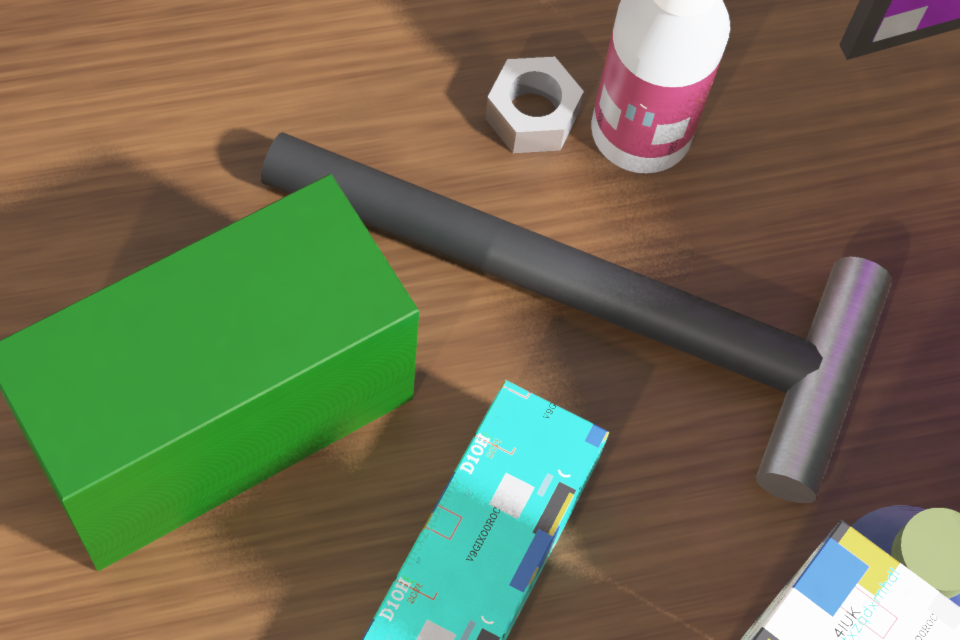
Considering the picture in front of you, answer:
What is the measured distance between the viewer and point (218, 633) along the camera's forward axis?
2.436 feet

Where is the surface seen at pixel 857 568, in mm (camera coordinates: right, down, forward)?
(120, 79, 572)

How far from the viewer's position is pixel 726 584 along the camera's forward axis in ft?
2.506

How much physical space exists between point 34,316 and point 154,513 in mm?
122

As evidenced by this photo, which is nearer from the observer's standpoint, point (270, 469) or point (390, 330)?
point (390, 330)

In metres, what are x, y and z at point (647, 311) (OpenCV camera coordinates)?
(0.073, -0.004, 0.785)

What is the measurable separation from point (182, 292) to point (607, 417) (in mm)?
203

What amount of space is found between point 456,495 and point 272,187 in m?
0.177

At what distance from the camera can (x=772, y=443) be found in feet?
2.526

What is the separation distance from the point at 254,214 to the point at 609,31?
24.0 cm

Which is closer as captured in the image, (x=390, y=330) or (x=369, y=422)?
(x=390, y=330)

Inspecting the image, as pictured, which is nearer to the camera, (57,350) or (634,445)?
(57,350)

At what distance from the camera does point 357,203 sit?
800 millimetres

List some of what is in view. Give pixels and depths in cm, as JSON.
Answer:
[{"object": "hammer", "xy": [637, 303], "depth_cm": 78.6}]

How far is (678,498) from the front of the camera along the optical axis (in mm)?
777

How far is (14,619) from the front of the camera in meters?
0.740

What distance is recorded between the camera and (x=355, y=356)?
70.1cm

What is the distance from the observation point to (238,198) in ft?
2.694
